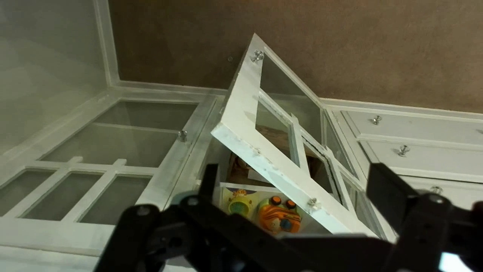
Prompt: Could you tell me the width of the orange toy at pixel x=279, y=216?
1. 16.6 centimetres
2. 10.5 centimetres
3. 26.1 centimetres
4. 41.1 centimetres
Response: 2. 10.5 centimetres

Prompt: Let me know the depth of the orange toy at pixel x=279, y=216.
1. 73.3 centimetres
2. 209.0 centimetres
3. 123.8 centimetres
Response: 1. 73.3 centimetres

